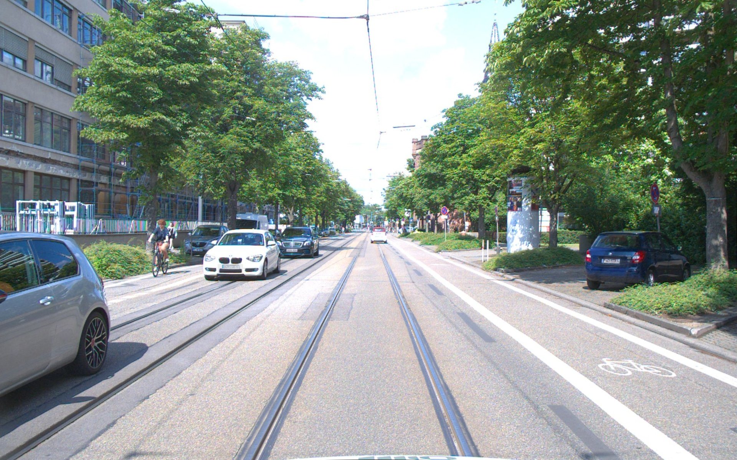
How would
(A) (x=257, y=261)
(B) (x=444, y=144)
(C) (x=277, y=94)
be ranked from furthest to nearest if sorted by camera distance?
1. (B) (x=444, y=144)
2. (C) (x=277, y=94)
3. (A) (x=257, y=261)

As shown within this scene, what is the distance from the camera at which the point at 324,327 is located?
9648 millimetres

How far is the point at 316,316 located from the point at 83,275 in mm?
4726

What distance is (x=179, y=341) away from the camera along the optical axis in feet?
26.8

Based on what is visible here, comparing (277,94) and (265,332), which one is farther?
(277,94)

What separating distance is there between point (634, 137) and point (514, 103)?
10712 millimetres

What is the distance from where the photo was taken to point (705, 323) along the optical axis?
394 inches

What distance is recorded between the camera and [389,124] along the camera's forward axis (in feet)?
153

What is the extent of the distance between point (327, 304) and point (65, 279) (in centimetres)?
681

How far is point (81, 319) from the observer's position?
6.02 m

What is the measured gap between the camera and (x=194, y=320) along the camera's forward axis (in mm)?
10050

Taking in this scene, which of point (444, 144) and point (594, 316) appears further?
point (444, 144)

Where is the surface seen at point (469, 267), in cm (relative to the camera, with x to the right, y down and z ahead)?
(390, 163, 2551)

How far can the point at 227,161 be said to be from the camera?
3298 cm

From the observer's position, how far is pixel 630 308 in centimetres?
1150

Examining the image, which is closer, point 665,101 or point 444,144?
point 665,101

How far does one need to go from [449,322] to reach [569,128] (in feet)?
64.9

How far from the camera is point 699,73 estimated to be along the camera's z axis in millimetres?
16336

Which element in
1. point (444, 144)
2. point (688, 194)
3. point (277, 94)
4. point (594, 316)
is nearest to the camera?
point (594, 316)

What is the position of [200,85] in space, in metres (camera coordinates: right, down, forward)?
(-7.05, -5.45, 25.17)

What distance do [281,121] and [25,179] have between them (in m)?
17.6

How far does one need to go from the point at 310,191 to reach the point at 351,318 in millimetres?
68085

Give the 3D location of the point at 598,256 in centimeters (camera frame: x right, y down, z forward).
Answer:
(571, 73, 1584)
